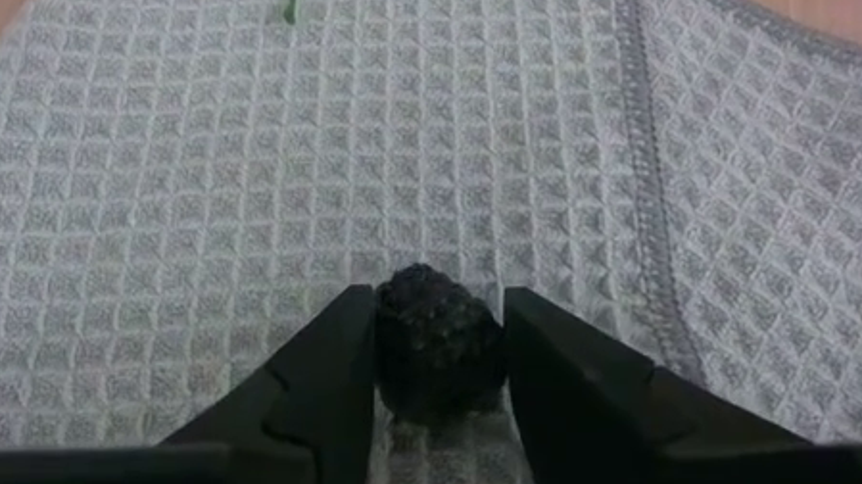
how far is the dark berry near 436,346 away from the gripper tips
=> approx 1.3 cm
